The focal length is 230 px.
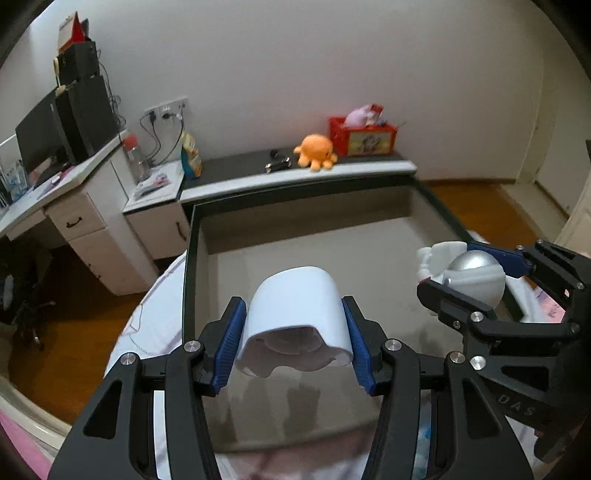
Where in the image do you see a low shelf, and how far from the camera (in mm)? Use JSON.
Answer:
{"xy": [296, 177], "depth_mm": 946}

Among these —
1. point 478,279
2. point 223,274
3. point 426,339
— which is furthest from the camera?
point 223,274

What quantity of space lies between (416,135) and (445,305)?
1.628 meters

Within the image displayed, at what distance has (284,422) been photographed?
13.5cm

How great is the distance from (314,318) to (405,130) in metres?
1.592

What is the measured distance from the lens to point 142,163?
96.2 cm

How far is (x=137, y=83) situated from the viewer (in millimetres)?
732

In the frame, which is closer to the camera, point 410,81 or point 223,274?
point 223,274

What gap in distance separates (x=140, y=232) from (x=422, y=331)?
1157 millimetres

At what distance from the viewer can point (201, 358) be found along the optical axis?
2.81 inches

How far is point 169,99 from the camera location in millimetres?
862

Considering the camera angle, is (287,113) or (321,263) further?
(287,113)

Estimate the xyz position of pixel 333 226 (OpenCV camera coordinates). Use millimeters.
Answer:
(54, -21, 276)

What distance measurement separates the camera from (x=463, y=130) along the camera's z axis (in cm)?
127.7

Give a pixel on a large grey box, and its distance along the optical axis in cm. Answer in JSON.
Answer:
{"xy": [192, 258], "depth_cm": 19.3}

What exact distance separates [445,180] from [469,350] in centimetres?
209.4

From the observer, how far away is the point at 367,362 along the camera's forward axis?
0.069 m

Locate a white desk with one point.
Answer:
(74, 177)

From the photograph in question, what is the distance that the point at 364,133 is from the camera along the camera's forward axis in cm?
100.5

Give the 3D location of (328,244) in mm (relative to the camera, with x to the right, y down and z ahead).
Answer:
(44, 2, 259)
